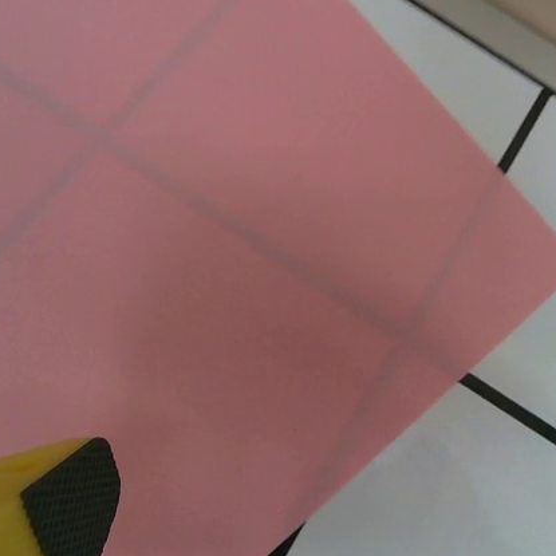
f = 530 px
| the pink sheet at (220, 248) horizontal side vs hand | Left |
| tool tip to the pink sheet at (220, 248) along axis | 2.3 inches |
